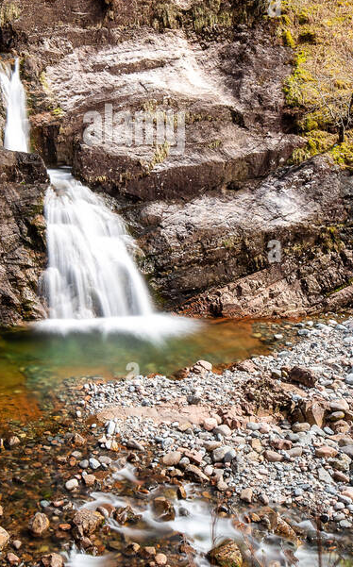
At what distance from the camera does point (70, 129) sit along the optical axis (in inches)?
745

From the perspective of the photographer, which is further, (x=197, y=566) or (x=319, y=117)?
(x=319, y=117)

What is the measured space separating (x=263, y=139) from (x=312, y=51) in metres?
4.56

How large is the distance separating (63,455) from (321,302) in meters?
9.13

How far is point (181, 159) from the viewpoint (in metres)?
18.8

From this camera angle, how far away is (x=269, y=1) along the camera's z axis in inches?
880

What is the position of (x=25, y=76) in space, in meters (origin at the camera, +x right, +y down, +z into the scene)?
(-4.72, -6.47, 19.27)

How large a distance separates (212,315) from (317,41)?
36.2 ft

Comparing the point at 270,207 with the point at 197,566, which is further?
the point at 270,207

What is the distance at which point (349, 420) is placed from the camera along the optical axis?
12135mm

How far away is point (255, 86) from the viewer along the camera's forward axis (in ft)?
66.9

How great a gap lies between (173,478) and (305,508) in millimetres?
2015

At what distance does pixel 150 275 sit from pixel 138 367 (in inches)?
159

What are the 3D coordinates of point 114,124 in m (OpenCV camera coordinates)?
(-1.87, -4.84, 19.03)

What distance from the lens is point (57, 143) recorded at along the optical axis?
1889cm

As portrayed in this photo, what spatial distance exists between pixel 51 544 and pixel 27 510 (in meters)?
0.86

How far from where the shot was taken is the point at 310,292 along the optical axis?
18089 millimetres

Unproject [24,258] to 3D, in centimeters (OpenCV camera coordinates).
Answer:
(-411, -71, 1726)

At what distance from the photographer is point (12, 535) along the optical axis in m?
9.45

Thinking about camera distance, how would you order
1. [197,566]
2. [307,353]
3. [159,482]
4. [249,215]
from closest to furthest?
[197,566]
[159,482]
[307,353]
[249,215]

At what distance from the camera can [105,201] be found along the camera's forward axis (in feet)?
61.1

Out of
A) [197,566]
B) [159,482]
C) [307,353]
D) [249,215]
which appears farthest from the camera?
[249,215]

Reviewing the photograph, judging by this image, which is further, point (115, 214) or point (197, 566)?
point (115, 214)
